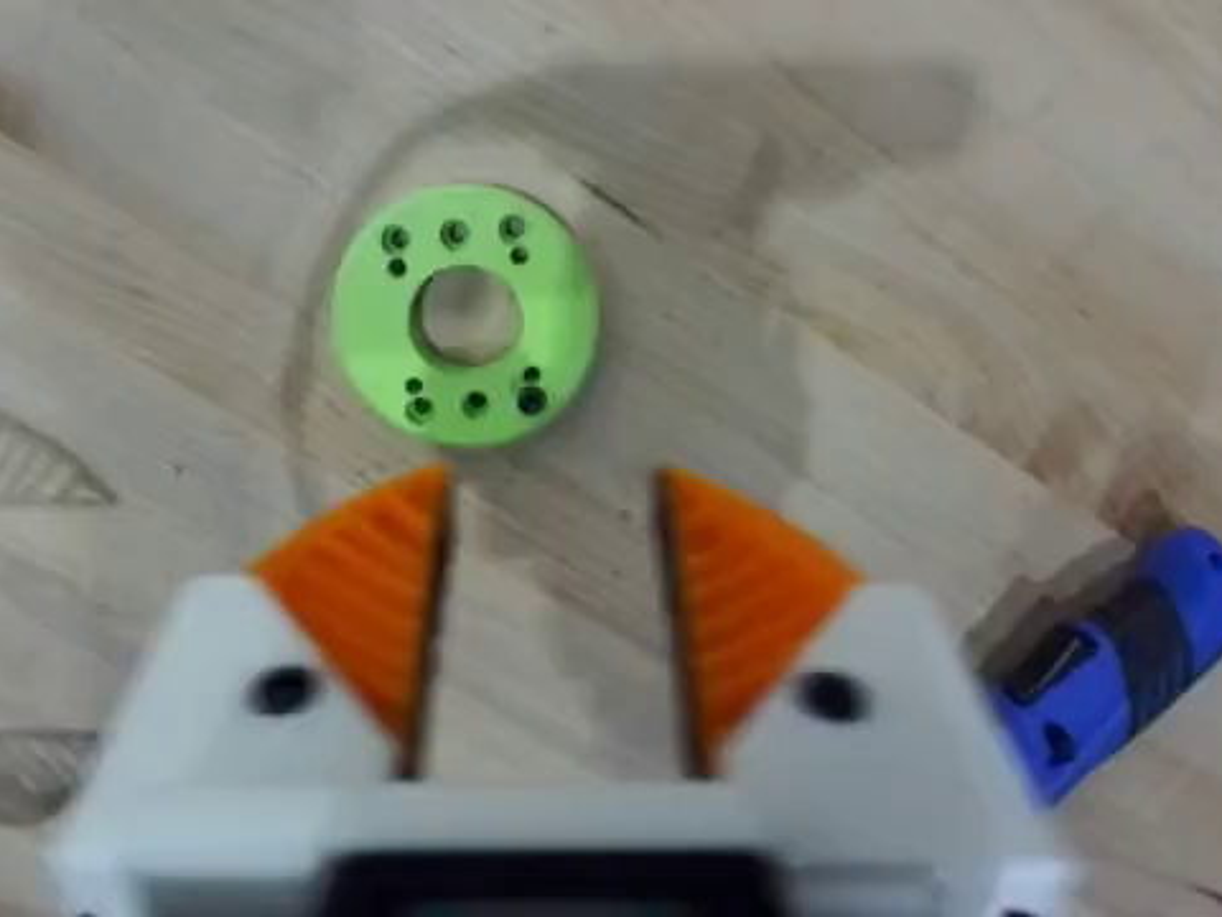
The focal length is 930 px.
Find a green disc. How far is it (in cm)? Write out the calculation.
Position in the image: (459, 225)
Edges: (334, 315), (596, 315)
Apparent size = 596 − 334 = 262 px
Actual size ≈ 8.6 cm
Distance = focal length × actual size ÷ apparent size = 930 × 8.6 ÷ 262 = 30.5 cm
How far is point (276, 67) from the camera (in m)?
0.304
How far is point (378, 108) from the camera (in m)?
0.308
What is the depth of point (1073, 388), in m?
0.336
